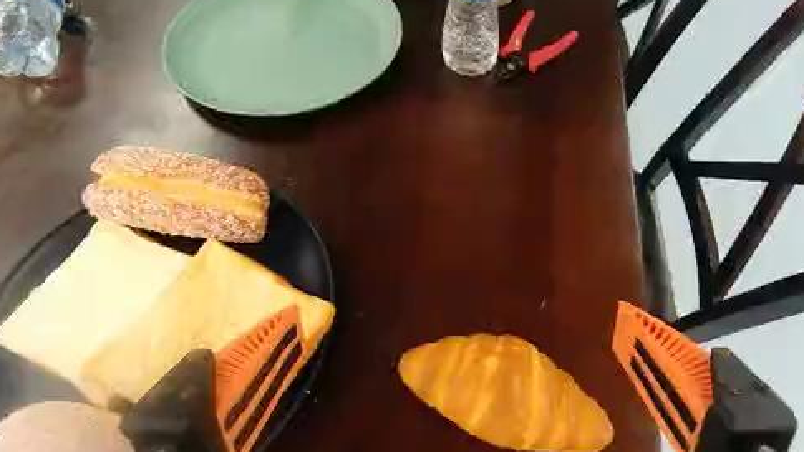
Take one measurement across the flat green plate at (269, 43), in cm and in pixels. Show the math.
True span ≈ 25.2 cm
Opposite edges: (162, 60), (401, 23)
Span in pixels = sqrt((401 - 162)^2 + (60 - 23)^2) = 242 px
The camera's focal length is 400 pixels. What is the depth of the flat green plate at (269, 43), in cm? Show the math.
Depth = focal length * true span / span in pixels = 400 * 25.2 / 242 = 41.7 cm
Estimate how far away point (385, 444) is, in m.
0.262
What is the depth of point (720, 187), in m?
1.231
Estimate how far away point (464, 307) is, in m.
0.309
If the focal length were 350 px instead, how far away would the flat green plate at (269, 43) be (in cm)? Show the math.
Depth = focal length * true span / span in pixels = 350 * 25.2 / 242 = 36.4 cm
